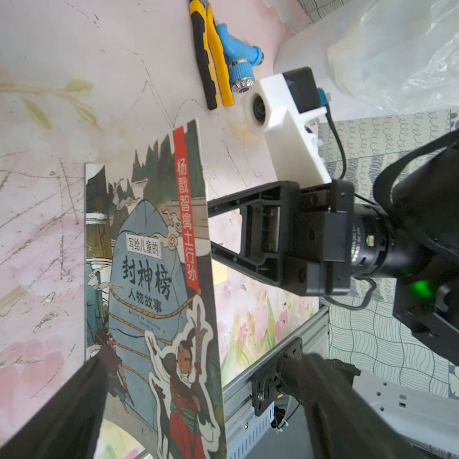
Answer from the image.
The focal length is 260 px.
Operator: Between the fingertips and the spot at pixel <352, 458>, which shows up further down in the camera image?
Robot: The spot at pixel <352, 458>.
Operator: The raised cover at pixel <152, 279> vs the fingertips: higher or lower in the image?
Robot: Higher.
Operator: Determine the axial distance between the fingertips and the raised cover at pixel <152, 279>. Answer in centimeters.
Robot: 7.6 centimeters.
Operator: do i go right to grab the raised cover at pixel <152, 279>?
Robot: No.
